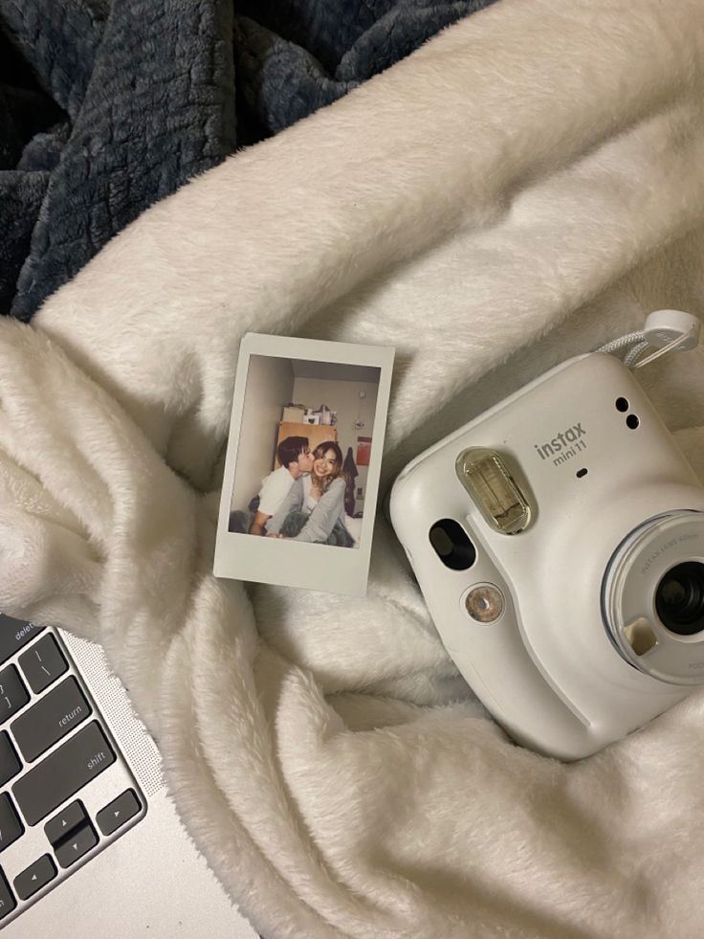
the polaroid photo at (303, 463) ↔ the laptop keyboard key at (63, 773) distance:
5.7 inches
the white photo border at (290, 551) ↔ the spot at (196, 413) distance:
2.3 inches
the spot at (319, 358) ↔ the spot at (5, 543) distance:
4.7 inches
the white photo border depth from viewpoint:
14.1 inches
